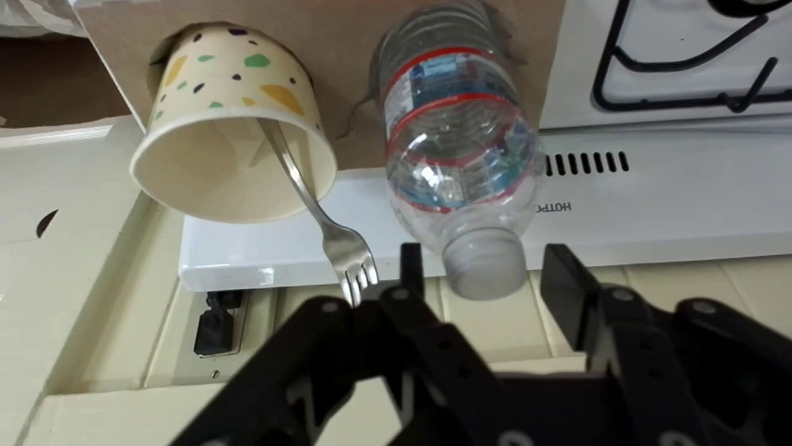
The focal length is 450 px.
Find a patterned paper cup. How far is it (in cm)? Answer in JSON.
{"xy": [207, 169], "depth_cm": 24.1}
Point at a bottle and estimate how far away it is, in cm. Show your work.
Position in the image: (463, 147)
Edges: (387, 166), (537, 138)
Apparent size = √((537 - 387)² + (166 - 138)²) = 153 px
Actual size ≈ 5.9 cm
Distance from the camera = focal length × actual size / apparent size = 450 × 5.9 / 153 = 17.4 cm
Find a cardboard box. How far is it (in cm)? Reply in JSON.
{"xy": [331, 30], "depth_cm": 21.2}
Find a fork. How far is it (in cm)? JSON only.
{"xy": [348, 251], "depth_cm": 24.2}
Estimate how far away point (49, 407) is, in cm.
34.6
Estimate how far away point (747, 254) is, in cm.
38.2
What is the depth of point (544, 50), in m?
0.23
